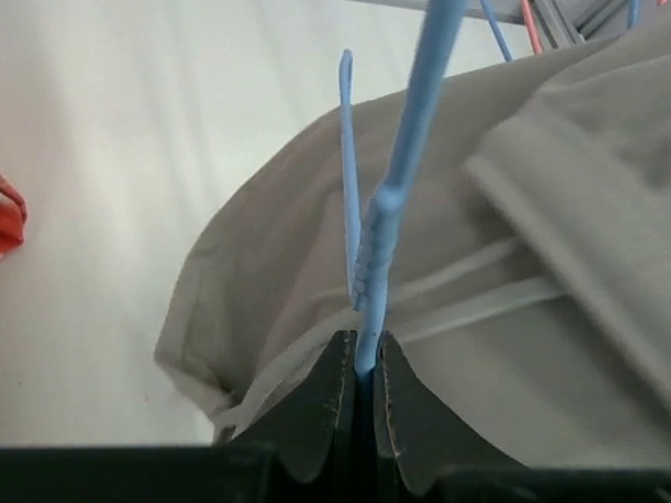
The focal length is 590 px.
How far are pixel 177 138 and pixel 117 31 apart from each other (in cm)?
12.5

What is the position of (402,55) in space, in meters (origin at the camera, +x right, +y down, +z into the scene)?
(0.083, -0.241, 0.732)

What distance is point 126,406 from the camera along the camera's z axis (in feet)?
1.434

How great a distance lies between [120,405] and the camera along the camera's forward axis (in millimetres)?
436

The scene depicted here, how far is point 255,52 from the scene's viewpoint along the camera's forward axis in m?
0.635

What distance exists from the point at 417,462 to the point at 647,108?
0.151 metres

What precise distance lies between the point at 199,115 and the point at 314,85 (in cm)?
14.1

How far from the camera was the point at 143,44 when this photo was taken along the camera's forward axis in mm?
580

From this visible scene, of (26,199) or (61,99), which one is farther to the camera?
(61,99)

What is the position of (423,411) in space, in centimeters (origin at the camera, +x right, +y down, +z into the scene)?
(1.4, 2.5, 9.1)

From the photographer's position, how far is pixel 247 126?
590 mm

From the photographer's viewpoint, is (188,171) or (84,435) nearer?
(84,435)

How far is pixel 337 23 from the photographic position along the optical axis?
70.7 cm

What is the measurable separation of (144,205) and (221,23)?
23.9 centimetres

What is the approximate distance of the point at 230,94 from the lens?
1.961 ft

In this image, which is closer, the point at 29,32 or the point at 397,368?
the point at 397,368

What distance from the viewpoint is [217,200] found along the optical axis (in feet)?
1.775

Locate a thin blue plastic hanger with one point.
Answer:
(424, 58)
